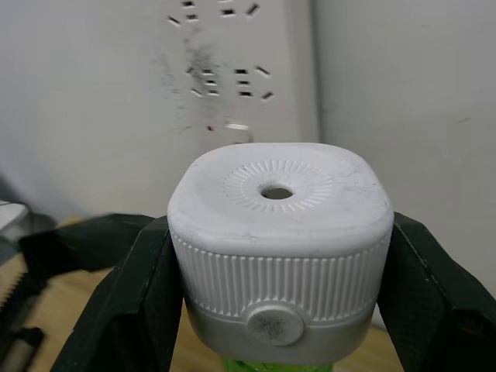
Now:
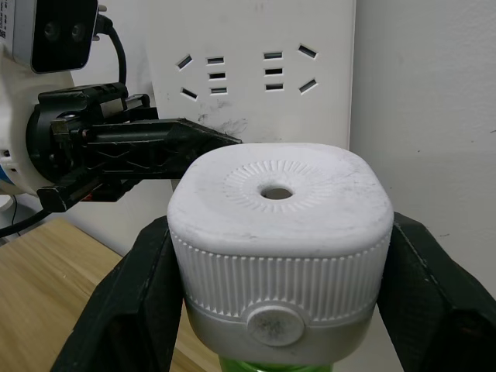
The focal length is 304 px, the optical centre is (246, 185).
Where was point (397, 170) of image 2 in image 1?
[394, 68]
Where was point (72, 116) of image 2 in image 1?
moved
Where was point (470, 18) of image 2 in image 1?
out of view
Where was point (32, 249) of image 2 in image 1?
hidden
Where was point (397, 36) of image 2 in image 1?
out of view
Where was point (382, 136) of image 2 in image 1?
[371, 31]
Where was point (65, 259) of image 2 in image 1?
hidden
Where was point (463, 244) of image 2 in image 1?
[483, 138]
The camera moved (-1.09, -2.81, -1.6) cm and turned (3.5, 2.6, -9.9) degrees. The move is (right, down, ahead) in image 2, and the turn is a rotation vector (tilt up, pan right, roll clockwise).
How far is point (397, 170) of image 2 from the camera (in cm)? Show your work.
In image 1: (394, 68)
Lens distortion: small
With the camera's turn undone = (394, 68) rotated by (-3.5, -2.6, 9.9) degrees = (390, 116)
Disparity in y = 116 - 170 = -54 px
Pixels from centre = 116 - 185 = -69 px
Depth = (focal length * move down - pixels from centre * move ahead) / disparity = (304 * (-2.81) - (-69) * (-1.6)) / (-54) = (-854.24 - 110.4) / (-54) = -964.64 / (-54) = 17.9 cm
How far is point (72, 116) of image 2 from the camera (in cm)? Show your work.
In image 1: it moved, so can't triangulate
Estimated depth: about 13.4 cm
